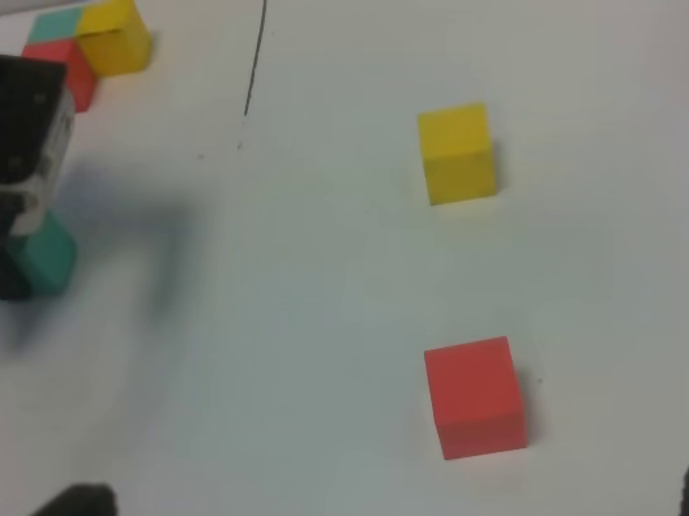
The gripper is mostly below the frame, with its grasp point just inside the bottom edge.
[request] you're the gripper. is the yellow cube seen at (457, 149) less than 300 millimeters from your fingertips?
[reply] No.
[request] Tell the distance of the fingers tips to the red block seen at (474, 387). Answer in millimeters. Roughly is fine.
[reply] About 252 millimeters straight-line.
